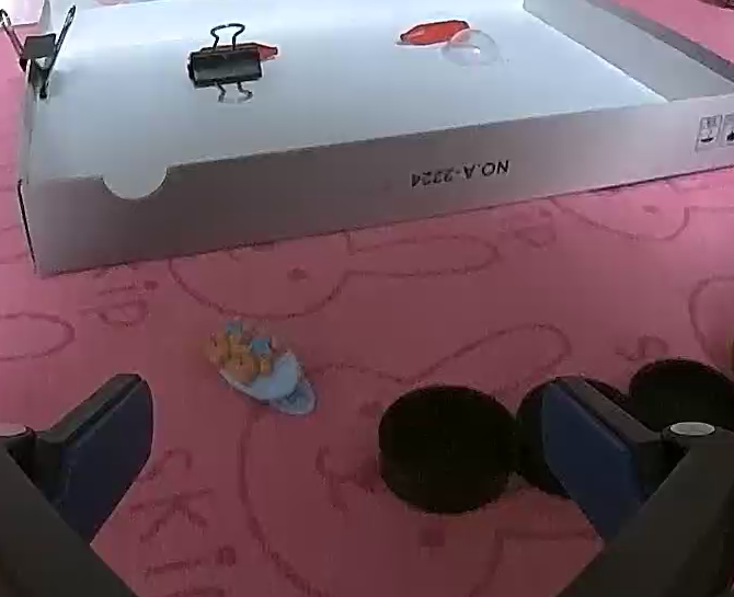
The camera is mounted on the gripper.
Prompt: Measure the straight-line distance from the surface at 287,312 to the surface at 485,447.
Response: roughly 8.2 cm

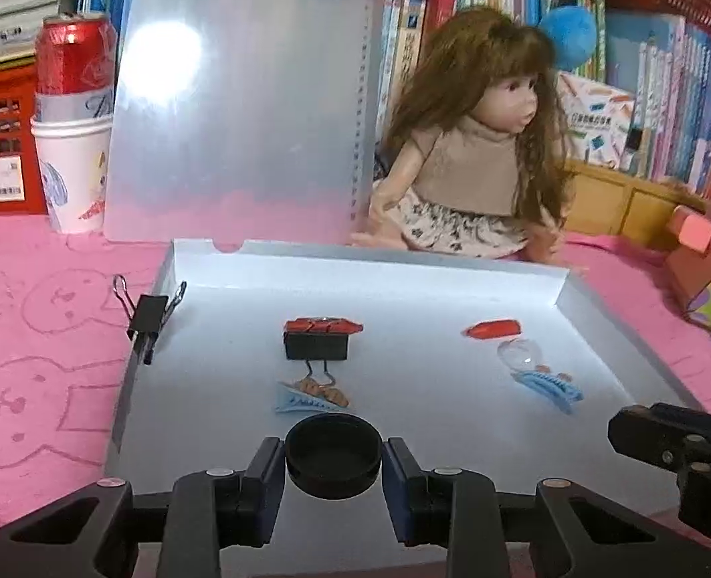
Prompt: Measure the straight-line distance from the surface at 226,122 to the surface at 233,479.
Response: roughly 34.9 cm

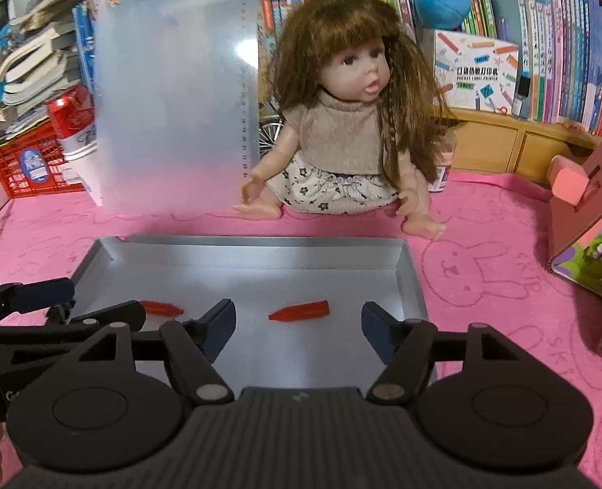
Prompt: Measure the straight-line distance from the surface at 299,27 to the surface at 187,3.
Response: roughly 17.5 cm

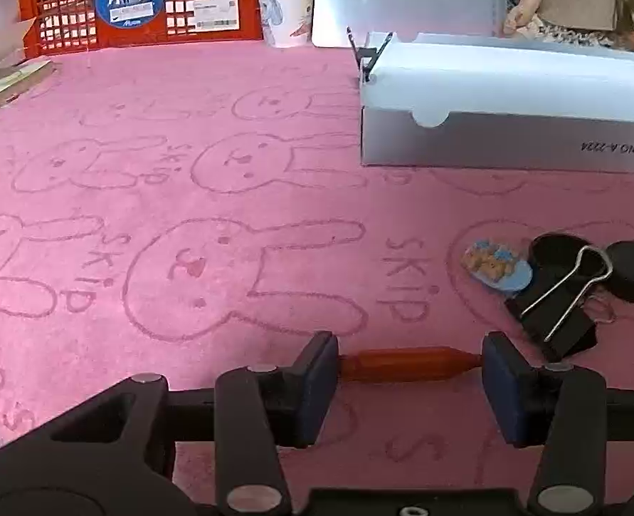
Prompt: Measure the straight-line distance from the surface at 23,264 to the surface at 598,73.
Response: roughly 51.4 cm

